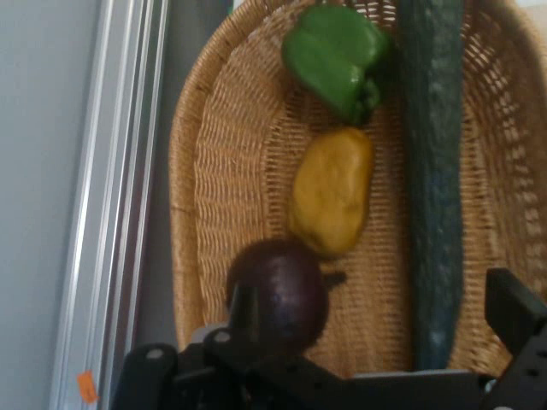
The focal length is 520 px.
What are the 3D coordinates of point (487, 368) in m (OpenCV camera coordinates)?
(0.140, 0.108, 0.343)

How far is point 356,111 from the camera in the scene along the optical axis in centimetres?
36.2

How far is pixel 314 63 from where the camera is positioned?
35.9 centimetres

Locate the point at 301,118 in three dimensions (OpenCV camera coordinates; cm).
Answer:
(2.2, -7.0, 41.8)

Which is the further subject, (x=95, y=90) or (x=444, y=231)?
(x=95, y=90)

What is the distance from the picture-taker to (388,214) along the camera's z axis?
0.38m

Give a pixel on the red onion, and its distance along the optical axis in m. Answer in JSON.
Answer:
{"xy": [278, 295], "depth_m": 0.325}

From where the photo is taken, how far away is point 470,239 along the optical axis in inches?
14.17

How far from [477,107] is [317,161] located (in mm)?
121

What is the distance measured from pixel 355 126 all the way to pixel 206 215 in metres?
0.13

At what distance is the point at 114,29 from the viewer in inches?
19.82

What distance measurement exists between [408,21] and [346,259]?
0.17 m

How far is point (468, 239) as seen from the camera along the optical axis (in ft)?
1.18

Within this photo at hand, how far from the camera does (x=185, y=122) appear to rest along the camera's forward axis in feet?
1.26

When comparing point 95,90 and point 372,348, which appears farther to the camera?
point 95,90

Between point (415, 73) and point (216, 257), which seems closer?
point (415, 73)

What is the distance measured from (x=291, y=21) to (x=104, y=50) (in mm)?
209

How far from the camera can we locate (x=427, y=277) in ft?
1.07
